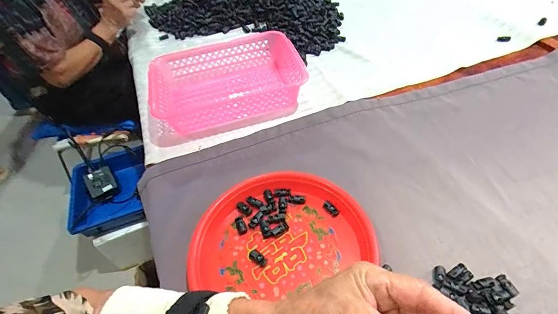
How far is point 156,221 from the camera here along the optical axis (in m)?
0.59

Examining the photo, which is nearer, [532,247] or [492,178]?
[532,247]

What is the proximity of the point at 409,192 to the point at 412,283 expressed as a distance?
1.134 ft

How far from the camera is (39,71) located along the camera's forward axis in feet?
2.68

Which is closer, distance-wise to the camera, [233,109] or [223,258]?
[223,258]

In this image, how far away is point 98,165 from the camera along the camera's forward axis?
0.95 m

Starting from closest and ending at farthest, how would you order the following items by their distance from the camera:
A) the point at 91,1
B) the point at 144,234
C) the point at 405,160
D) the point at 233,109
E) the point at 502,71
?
the point at 405,160, the point at 233,109, the point at 502,71, the point at 144,234, the point at 91,1

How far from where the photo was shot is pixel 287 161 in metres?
0.57

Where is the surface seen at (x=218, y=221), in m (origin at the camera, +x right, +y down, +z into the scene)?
(-0.095, 0.103, 0.502)

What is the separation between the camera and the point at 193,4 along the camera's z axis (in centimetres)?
101.3

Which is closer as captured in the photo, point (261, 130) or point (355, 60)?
point (261, 130)

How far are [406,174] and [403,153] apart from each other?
45mm

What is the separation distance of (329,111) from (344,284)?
0.48 meters

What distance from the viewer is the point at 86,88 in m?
0.94

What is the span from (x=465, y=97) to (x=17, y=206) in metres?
1.62

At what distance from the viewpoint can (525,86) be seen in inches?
25.83

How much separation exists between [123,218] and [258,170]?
519mm

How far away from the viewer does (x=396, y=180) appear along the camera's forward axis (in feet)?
1.74

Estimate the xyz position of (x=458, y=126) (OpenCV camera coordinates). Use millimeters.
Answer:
(339, -57, 599)

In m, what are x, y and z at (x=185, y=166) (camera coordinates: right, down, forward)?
(-0.176, 0.018, 0.594)

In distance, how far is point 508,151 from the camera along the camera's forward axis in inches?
21.81

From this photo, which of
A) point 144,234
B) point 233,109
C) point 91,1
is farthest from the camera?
point 91,1

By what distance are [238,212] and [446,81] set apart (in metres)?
0.53
